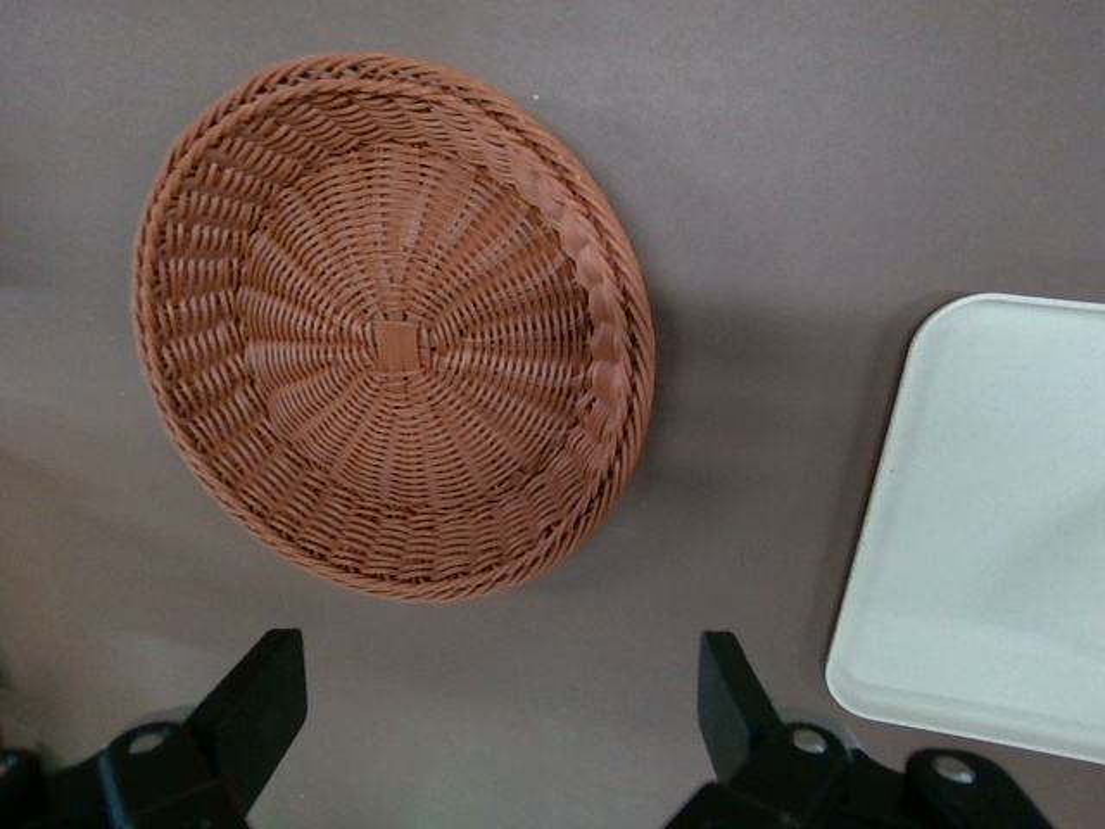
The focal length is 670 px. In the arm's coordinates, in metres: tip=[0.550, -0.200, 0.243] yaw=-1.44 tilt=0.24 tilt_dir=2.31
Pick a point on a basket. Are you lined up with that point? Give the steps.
Basket: at (389, 329)
Going straight down, the gripper lands at: (606, 412)
Gap right in the picture ≈ -0.131 m
Gap up in the picture ≈ 0.035 m
Picture right, in the arm's axes = (cos(yaw), sin(yaw)) = (cos(-1.44), sin(-1.44)) = (0.130, -0.991)
Picture up, in the arm's axes = (-sin(yaw), cos(yaw)) = (0.991, 0.130)
Move = gap right × picture right + gap up × picture up = -0.131 × (0.130, -0.991) + 0.035 × (0.991, 0.130) = (0.018, 0.134) m
Target = tip + move = (0.550, -0.200) + (0.018, 0.134) = (0.568, -0.066) m
Distance to move = √(0.018² + 0.134²) = 0.135 m
Lined up (within 0.02 m)? 0.135 ≥ 0.02, so no
